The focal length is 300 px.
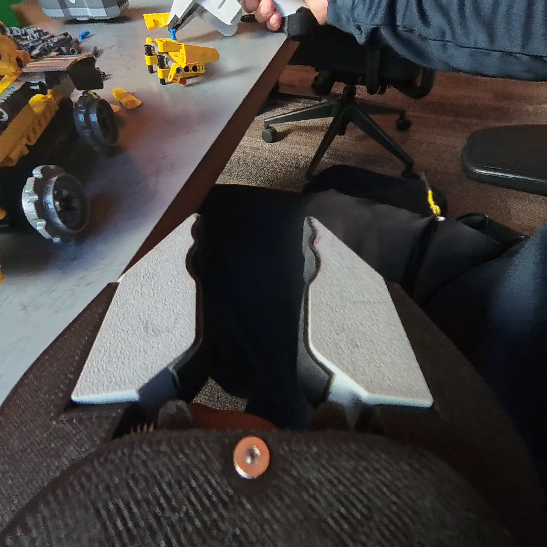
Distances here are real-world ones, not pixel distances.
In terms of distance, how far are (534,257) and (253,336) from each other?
0.576 ft

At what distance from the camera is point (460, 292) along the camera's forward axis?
213mm

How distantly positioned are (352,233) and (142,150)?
0.611 ft

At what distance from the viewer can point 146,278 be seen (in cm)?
9.2

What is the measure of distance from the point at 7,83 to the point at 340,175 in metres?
0.524

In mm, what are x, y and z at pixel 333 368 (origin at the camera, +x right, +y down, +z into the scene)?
(13, 21, 71)

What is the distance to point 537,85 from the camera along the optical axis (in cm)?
166.4

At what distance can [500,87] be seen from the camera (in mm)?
1649

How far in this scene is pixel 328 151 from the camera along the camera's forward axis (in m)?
1.311

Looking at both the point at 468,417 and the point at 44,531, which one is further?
the point at 468,417

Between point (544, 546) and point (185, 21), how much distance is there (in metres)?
0.434

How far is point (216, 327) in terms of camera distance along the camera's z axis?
9.08 inches

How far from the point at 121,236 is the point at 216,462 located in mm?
144

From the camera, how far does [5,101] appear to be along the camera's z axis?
0.453 ft

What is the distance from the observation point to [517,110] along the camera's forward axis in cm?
151.9

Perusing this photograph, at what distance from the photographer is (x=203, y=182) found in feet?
0.688

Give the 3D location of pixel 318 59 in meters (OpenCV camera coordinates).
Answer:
(0.138, -0.668, 0.887)

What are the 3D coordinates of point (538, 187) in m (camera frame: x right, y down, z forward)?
(0.224, -0.076, 0.265)
